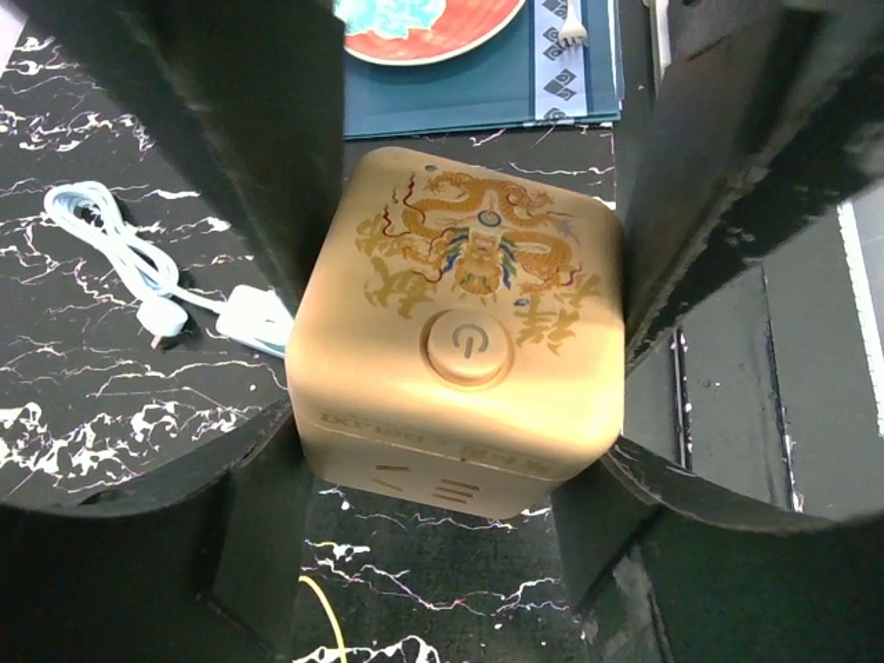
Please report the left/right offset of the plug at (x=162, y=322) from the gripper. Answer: 0.233 m left, roughly.
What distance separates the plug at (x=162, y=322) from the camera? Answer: 0.443 m.
